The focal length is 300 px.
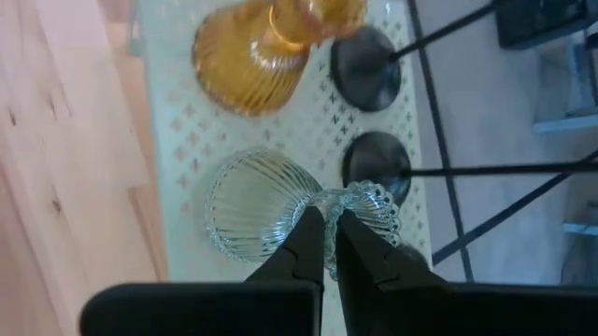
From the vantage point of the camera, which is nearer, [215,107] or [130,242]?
[215,107]

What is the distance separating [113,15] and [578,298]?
1.154ft

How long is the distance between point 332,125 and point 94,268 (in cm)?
23.6

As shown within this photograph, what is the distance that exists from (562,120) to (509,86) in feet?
1.907

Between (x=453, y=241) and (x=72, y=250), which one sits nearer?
(x=72, y=250)

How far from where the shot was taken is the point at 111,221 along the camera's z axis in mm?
270

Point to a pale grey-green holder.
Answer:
(252, 219)

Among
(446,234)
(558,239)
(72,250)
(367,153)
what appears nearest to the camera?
(367,153)

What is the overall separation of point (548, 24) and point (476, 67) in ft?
1.876

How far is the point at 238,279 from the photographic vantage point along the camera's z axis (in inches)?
7.26

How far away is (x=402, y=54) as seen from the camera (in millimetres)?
218

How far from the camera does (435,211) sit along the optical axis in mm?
1847

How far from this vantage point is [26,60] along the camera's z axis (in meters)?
0.245

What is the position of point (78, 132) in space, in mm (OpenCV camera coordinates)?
(-190, -33, 260)

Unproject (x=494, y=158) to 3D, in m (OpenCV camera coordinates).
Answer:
(1.411, -0.090, 2.202)

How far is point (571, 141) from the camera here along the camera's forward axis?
287.5 centimetres

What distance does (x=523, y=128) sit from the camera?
8.005 ft

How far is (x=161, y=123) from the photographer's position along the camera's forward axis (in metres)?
0.166
